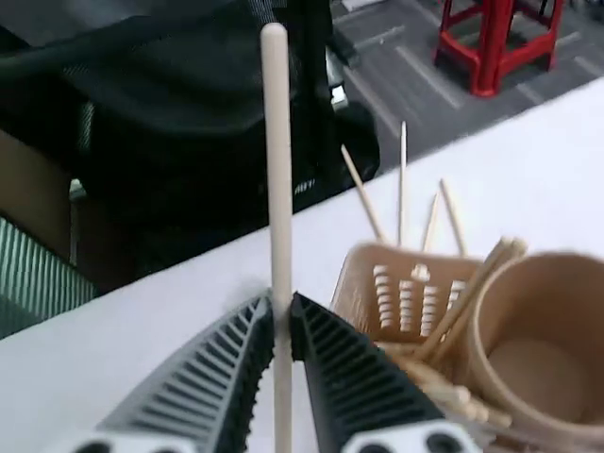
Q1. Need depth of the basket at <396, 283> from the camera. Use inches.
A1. Roughly 10.7 in

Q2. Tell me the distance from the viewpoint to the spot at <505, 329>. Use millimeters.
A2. Roughly 246 mm

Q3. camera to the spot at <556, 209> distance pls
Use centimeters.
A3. Roughly 37.8 cm

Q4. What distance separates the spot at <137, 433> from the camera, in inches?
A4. Roughly 3.2 in

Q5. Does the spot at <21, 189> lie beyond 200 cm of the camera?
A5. No

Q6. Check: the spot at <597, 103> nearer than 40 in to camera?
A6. Yes

